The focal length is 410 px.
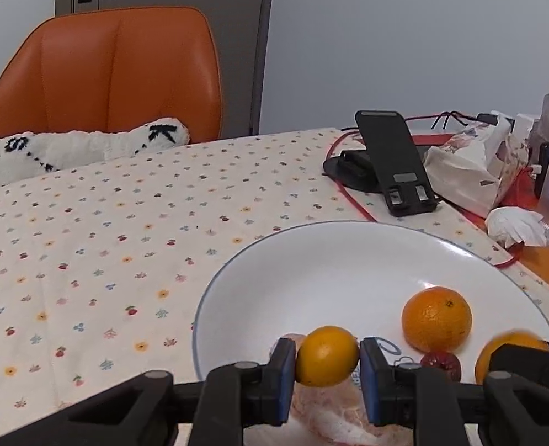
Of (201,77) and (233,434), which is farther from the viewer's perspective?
(201,77)

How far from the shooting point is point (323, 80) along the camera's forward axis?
1.380m

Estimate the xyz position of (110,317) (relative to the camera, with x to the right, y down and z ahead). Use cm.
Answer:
(-10.7, 5.8, 24.5)

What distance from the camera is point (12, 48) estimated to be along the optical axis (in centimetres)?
120.2

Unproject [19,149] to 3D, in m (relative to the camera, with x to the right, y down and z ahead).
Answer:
(-0.436, -0.129, 0.594)

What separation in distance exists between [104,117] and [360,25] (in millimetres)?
832

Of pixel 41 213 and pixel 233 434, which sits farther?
pixel 41 213

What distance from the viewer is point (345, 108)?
1301 millimetres

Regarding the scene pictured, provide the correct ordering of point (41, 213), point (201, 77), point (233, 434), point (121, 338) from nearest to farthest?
point (233, 434) → point (121, 338) → point (41, 213) → point (201, 77)

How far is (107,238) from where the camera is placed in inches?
12.46

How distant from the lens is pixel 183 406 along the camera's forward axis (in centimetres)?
9.3

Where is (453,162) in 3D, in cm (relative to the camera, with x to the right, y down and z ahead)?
(18.2, -6.5, 39.2)

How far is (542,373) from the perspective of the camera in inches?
4.66

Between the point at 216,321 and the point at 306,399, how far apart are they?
2.43 inches

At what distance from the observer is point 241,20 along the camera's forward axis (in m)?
1.582

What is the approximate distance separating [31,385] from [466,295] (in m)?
0.280

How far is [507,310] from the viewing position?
0.228 meters

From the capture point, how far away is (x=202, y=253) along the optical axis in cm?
30.7

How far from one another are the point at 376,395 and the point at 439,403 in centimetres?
2.6

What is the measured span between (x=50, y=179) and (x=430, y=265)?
15.30 inches

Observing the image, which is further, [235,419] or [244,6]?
[244,6]

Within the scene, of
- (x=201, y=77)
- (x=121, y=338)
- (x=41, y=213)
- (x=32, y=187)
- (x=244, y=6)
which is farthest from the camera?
(x=244, y=6)

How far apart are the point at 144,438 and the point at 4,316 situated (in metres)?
0.233
